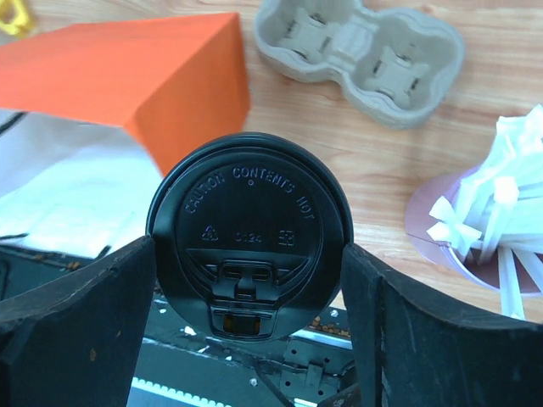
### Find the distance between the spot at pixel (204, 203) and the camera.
13.9 cm

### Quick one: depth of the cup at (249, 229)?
14.2 cm

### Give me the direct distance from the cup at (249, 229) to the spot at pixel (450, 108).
37.7 cm

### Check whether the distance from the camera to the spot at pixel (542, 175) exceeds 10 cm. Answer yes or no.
yes

